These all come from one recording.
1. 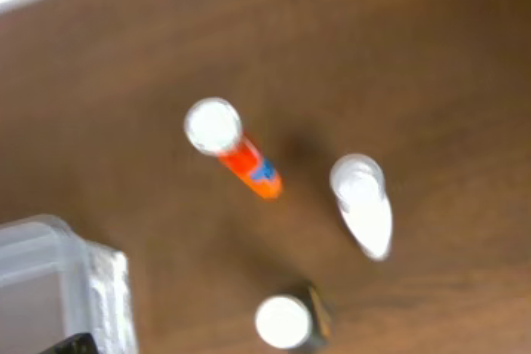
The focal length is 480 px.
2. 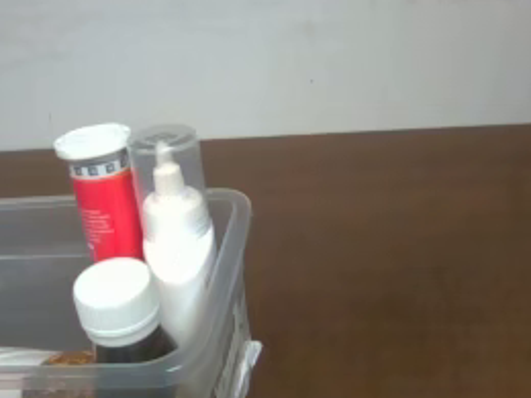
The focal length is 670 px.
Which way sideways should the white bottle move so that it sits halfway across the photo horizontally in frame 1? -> left
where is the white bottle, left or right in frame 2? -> left
